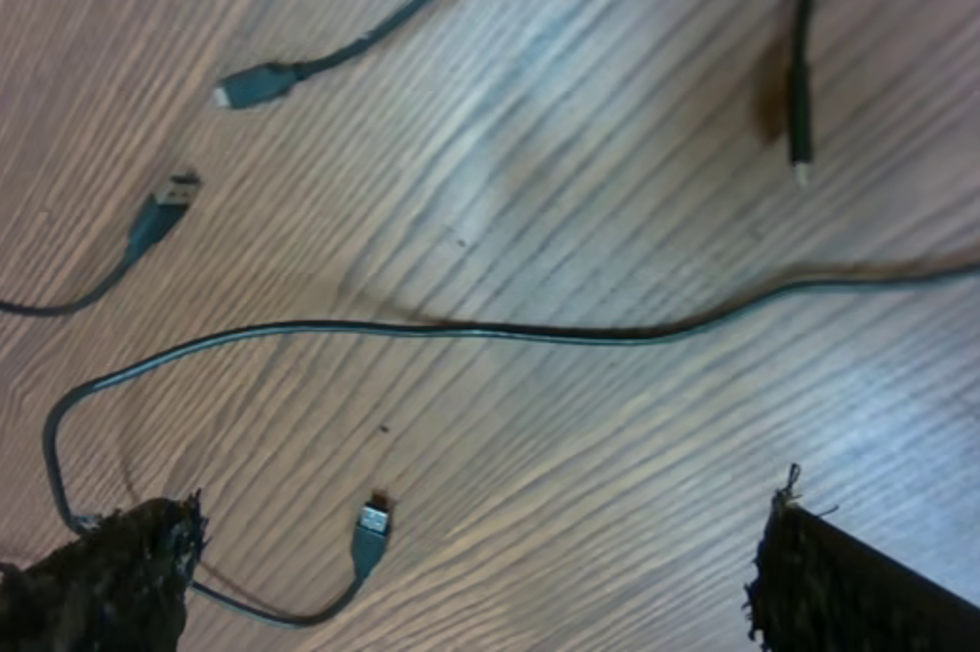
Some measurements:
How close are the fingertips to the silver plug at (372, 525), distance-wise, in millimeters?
Distance is 217 millimeters.

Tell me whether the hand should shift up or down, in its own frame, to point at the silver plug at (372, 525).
Go down.

